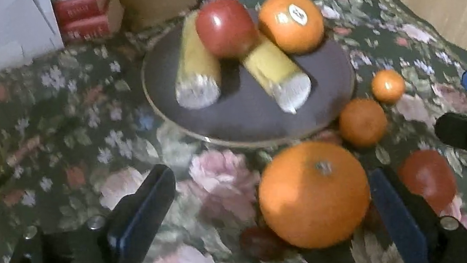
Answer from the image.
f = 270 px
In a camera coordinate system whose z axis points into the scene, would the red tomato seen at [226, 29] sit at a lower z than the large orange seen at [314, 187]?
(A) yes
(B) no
B
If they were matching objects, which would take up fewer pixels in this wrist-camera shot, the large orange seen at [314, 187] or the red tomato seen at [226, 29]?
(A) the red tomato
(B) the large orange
A
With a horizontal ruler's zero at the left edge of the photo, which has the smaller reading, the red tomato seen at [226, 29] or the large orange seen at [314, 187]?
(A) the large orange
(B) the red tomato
B
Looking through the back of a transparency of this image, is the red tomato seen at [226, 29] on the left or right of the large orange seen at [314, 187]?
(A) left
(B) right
B
